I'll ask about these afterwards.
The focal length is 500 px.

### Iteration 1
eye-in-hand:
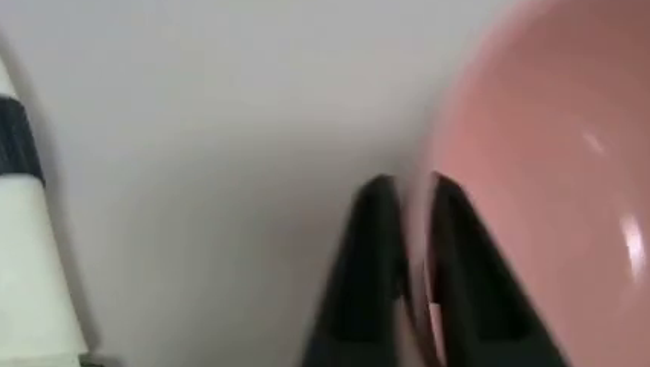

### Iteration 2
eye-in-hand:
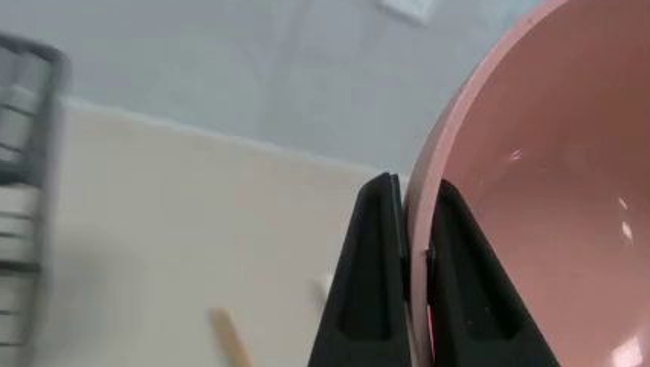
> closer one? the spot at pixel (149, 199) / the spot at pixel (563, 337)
The spot at pixel (563, 337)
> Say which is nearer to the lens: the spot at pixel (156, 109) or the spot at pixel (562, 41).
The spot at pixel (562, 41)
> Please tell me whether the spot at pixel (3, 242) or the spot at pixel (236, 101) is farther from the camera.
The spot at pixel (236, 101)
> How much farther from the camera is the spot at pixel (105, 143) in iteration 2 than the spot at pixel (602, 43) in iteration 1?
57.4 centimeters
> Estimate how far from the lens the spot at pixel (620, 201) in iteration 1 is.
15.0 centimeters
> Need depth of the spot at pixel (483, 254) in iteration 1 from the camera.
8.7 centimeters
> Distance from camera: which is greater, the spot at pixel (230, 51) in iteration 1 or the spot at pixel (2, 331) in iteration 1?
The spot at pixel (230, 51) in iteration 1
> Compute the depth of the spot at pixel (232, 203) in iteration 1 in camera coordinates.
18.2 centimeters
